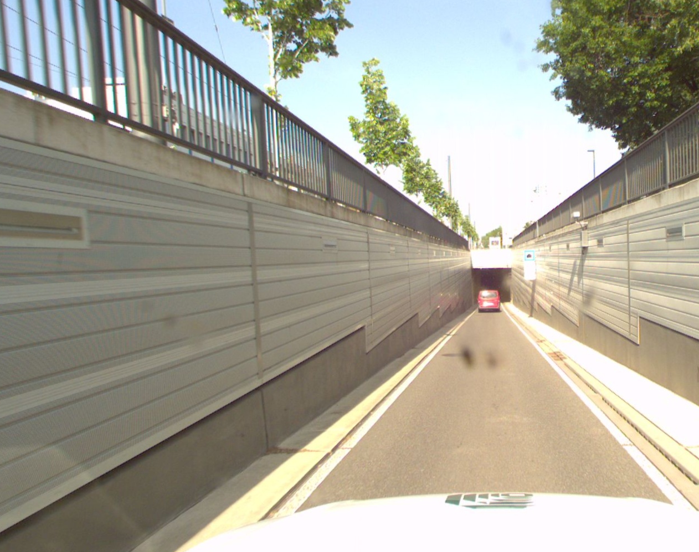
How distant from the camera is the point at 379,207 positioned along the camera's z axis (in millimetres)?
12627

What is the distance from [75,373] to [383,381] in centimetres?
680

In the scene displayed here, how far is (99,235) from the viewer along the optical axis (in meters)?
3.54

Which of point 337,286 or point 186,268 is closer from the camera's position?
point 186,268

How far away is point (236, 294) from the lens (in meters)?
5.08

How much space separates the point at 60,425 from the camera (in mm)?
3177

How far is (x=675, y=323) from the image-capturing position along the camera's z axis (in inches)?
263

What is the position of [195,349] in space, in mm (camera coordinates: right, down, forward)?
(-1077, 549, 4453)

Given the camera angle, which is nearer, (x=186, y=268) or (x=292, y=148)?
(x=186, y=268)

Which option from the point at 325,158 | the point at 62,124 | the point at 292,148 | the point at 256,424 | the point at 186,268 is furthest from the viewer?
the point at 325,158

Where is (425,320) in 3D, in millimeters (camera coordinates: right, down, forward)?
(2713, 1504, 18154)

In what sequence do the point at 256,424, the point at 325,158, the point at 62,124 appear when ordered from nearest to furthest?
the point at 62,124, the point at 256,424, the point at 325,158

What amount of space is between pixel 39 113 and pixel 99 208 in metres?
0.56

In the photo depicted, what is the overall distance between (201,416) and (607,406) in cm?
493

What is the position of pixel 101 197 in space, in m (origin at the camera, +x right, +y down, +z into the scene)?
(-1.36, -0.44, 3.58)

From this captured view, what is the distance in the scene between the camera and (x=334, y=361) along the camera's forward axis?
25.5 ft

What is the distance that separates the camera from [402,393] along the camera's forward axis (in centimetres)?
836

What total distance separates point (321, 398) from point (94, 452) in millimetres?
4039

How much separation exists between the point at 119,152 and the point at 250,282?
1777 mm

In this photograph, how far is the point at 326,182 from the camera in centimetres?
869

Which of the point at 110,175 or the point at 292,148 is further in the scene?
the point at 292,148

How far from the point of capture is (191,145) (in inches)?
199

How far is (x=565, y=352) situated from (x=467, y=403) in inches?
244
